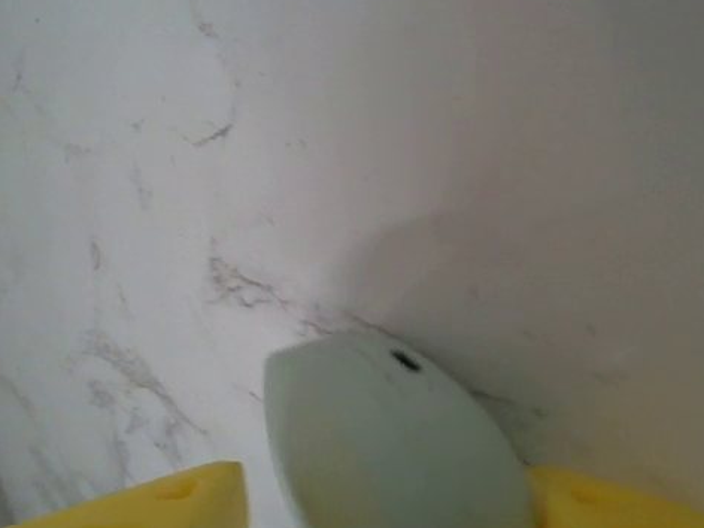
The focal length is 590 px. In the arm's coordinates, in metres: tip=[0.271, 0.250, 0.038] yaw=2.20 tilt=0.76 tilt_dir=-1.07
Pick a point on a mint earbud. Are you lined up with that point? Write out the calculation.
Mint earbud: at (396, 486)
Where the gripper would land if lowered straight down: (389, 484)
Offset right in the picture ~ 0.008 m
Offset up in the picture ~ 0.010 m
Picture right, in the arm's axes = (cos(yaw), sin(yaw)) = (cos(2.20), sin(2.20)) = (-0.589, 0.808)
Picture up, in the arm's axes = (-sin(yaw), cos(yaw)) = (-0.808, -0.589)
Move = offset right * picture right + offset up * picture up = 0.008 * (-0.589, 0.808) + 0.010 * (-0.808, -0.589) = (-0.013, 0.001) m
Target = tip + move = (0.271, 0.250) + (-0.013, 0.001) = (0.258, 0.251) m
Length of the move = sqrt((-0.013)**2 + 0.001**2) = 0.013 m
Lined up (within 0.02 m)? 0.013 < 0.02, so yes
